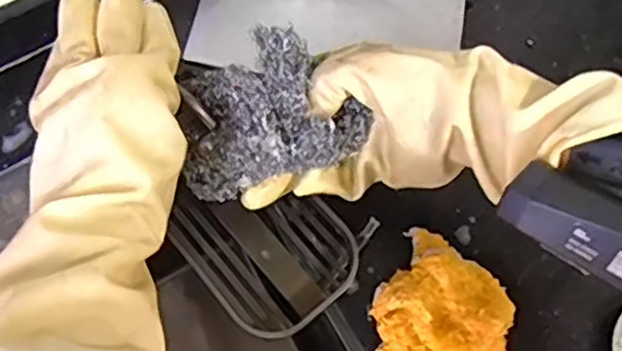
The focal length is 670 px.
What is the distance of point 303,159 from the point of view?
0.372 metres

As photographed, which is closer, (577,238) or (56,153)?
(577,238)

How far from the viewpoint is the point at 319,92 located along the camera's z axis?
37.7 cm

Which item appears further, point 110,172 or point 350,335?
point 350,335

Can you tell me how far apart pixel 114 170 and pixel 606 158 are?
9.27 inches

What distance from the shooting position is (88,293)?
0.941 ft

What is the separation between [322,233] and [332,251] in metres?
0.014

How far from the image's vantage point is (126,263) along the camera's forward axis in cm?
31.0

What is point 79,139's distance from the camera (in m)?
0.341

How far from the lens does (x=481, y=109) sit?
0.363 meters

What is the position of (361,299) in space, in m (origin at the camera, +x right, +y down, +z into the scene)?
(0.034, 0.085, 0.462)

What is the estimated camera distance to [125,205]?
330 mm

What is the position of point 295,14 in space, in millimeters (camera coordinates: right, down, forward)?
(-13, -134, 555)

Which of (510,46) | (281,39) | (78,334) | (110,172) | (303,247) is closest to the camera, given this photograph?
(78,334)

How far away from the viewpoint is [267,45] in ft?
1.267

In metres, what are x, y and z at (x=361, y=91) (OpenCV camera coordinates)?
(0.028, -0.046, 0.371)

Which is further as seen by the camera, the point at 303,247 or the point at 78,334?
the point at 303,247

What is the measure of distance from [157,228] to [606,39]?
1.313 feet

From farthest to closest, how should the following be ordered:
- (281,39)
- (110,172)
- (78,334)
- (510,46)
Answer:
(510,46) > (281,39) > (110,172) > (78,334)

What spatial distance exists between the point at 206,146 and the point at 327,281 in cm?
11.8

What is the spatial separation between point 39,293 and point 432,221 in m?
0.291

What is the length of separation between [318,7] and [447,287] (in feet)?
0.854

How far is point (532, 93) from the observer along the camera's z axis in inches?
13.77
